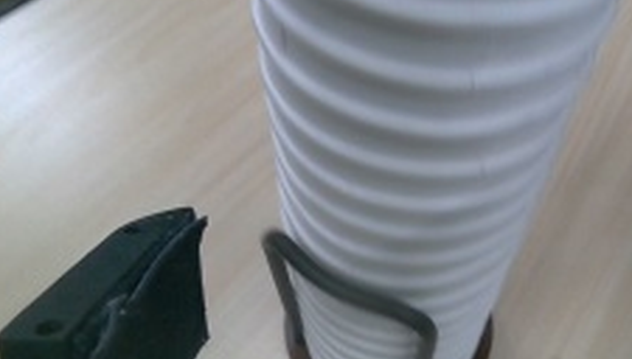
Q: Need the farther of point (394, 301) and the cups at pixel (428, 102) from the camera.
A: Point (394, 301).
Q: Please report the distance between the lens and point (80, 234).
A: Approx. 14.1in.
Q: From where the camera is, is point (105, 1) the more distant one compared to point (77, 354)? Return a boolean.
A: True
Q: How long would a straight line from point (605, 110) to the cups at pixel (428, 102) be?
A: Approx. 13.5in.
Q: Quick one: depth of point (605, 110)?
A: Approx. 16.6in.
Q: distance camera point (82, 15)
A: Approx. 18.9in.
